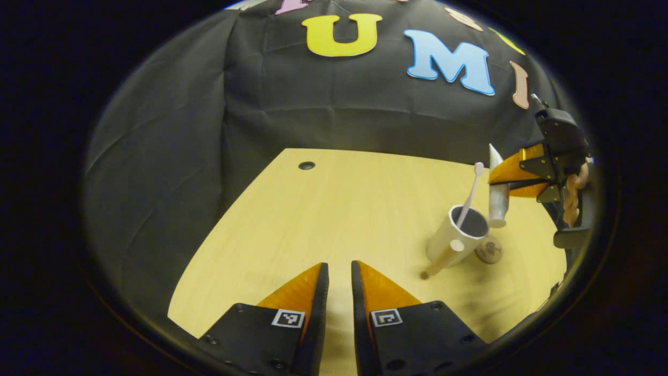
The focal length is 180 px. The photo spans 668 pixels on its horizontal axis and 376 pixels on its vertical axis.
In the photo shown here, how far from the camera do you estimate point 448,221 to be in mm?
239

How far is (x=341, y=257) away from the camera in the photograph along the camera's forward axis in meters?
0.294

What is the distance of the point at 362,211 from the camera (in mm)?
405

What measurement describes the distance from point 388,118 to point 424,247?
1.856 feet

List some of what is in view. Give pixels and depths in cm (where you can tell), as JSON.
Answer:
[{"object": "white cup", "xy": [457, 238], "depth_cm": 21.2}, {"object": "table", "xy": [323, 220], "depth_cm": 38.1}, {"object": "tube", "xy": [497, 197]}, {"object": "toothbrush", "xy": [469, 197], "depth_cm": 24.0}]

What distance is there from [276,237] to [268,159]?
665 millimetres

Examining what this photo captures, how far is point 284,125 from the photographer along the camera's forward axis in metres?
0.745

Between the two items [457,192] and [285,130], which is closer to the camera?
[457,192]

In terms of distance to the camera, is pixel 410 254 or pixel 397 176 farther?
pixel 397 176

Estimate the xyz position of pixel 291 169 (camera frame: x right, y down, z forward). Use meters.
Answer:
(-0.150, -0.077, 0.596)

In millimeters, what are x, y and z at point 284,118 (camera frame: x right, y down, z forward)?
(-233, -374, 724)

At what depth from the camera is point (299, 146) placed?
798mm

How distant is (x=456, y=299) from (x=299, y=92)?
915mm

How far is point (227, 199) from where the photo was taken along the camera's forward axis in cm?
90.4

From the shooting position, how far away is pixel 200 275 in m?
0.231

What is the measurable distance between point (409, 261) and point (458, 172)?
20.32 inches

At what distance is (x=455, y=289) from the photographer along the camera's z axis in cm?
20.2

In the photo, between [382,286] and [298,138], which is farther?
[298,138]
